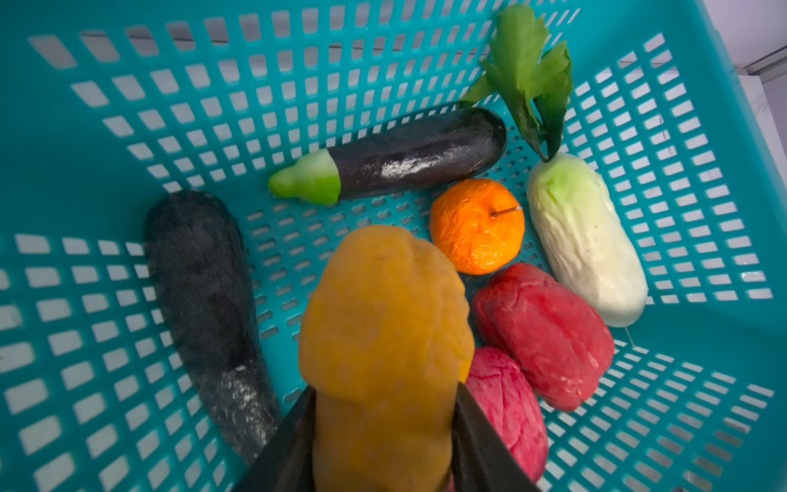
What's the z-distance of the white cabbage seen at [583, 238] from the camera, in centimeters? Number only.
18.7
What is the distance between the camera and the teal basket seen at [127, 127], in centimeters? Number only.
10.3
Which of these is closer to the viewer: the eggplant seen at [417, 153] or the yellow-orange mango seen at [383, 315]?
yellow-orange mango
